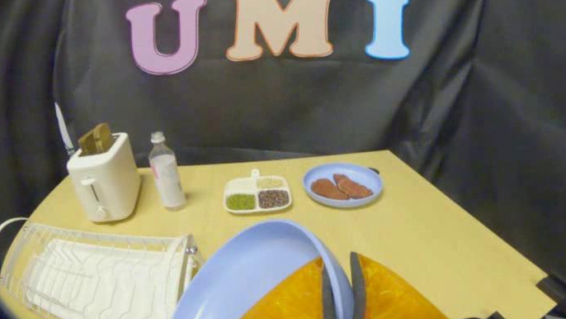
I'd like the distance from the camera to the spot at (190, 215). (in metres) Approximately 0.609 metres.
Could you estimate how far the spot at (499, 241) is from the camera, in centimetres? Approximately 40.5 centimetres.
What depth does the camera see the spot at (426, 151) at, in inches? Approximately 39.2 inches.
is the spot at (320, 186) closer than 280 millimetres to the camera No.
